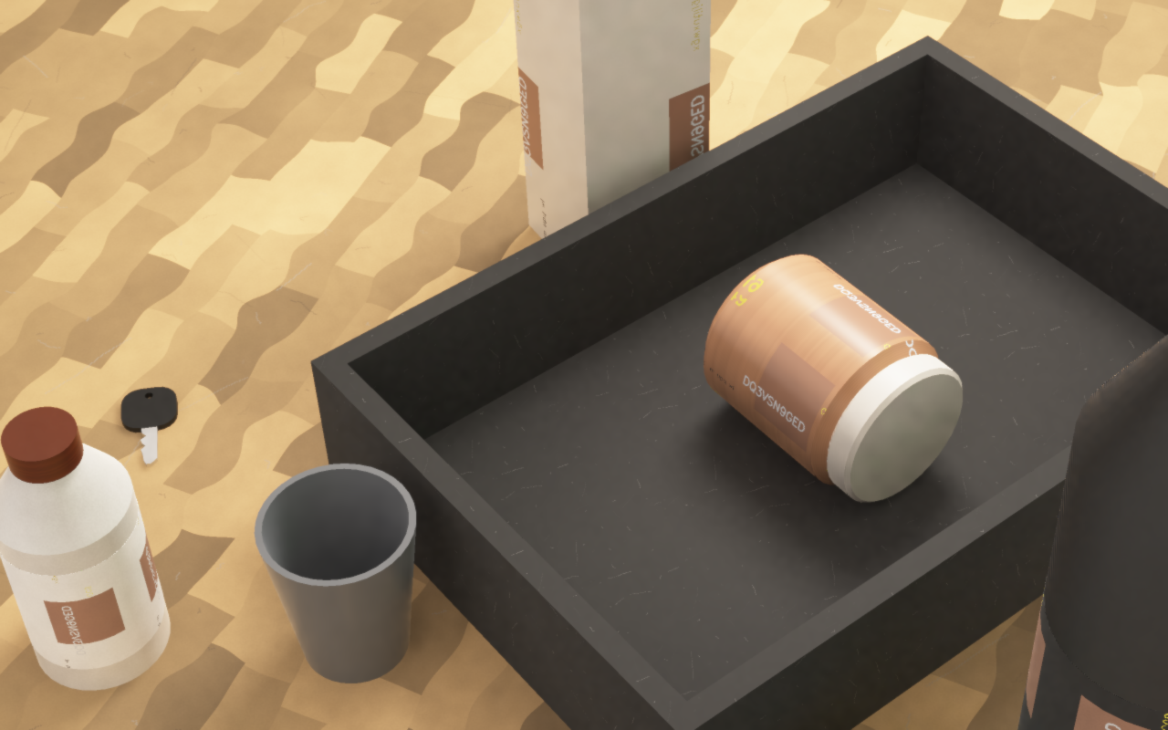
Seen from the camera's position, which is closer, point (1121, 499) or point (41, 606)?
point (1121, 499)

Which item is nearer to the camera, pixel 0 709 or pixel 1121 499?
pixel 1121 499

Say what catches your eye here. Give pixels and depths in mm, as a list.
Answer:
- key (149, 416): 1006 mm
- bottle (78, 555): 835 mm

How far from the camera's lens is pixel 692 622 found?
2.969 feet

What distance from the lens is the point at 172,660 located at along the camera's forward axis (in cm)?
90.4

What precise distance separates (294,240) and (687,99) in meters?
0.230

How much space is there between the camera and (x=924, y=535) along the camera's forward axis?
3.070 ft

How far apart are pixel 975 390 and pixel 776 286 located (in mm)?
125

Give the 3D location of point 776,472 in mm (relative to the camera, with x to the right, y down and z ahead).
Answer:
(89, 50, 966)

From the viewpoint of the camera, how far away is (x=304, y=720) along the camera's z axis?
879 mm

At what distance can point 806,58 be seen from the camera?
1.198 m

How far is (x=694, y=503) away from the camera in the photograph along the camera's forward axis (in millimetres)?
954

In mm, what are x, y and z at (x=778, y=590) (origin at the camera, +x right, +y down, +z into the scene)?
(86, 99, 916)

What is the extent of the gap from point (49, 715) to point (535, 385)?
27.7cm

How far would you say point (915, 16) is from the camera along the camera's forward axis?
122.4cm

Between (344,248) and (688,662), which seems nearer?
(688,662)

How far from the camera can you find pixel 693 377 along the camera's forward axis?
1.012 metres

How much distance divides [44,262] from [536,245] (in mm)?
287
